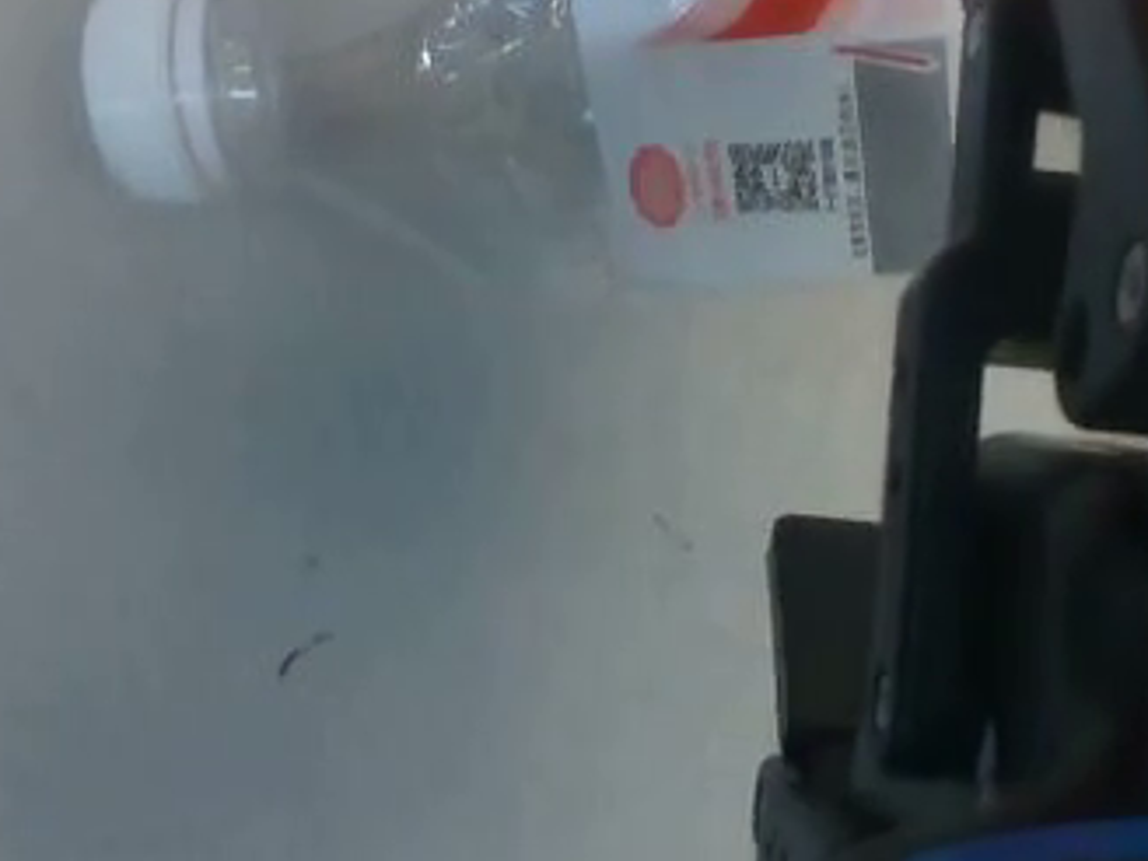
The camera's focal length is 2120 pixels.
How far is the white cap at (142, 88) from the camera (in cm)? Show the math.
True size: about 1.8 cm
Endpoints: (86, 93), (212, 84)
Size in pixels = sqrt((212 - 86)^2 + (93 - 84)^2) = 126 px
Distance from the camera = focal length * true size / size in pixels = 2120 * 1.8 / 126 = 30.3 cm
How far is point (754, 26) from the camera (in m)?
0.263
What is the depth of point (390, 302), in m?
0.357
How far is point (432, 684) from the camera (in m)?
0.418
